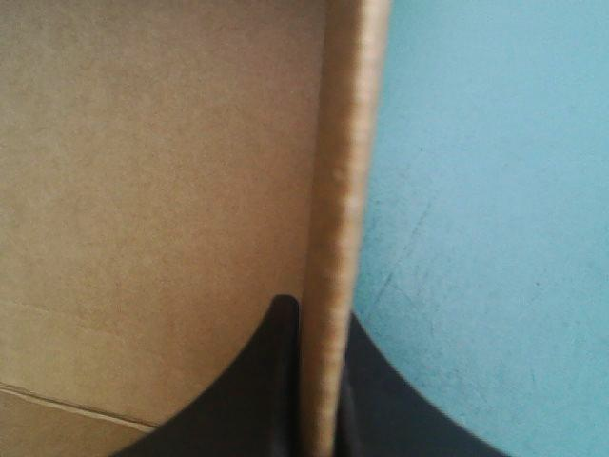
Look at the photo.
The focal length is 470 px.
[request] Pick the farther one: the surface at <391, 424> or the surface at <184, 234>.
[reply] the surface at <184, 234>
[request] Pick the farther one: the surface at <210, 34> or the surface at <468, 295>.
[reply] the surface at <468, 295>
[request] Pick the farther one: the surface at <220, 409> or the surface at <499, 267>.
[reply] the surface at <499, 267>
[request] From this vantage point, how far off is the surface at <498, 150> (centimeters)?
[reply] 30.7 centimetres
